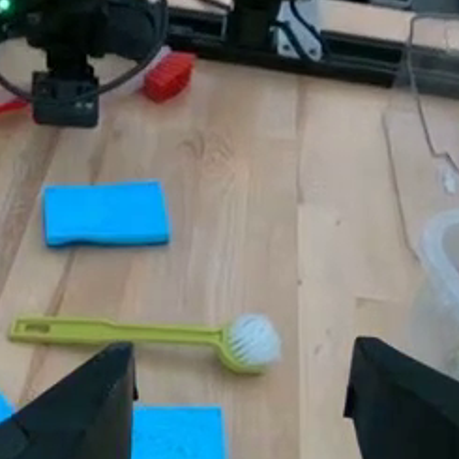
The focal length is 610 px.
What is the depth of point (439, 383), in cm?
8.7
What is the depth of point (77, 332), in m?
0.445
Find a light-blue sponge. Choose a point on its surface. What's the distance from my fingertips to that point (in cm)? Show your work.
Where the fingertips would meet: pixel (238, 364), depth ≈ 10.9 cm
Light-blue sponge: pixel (107, 212), depth ≈ 51.5 cm
Forward = object depth − fingertip depth = 51.5 − 10.9 = 40.6 cm
Right of the fingertips ≈ -7.2 cm
Down from the fingertips ≈ -6.0 cm
Straight-line distance = √(forward² + right² + down²) = √(40.6² + (-7.2)² + (-6.0)²) = 41.7 cm
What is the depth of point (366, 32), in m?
0.748
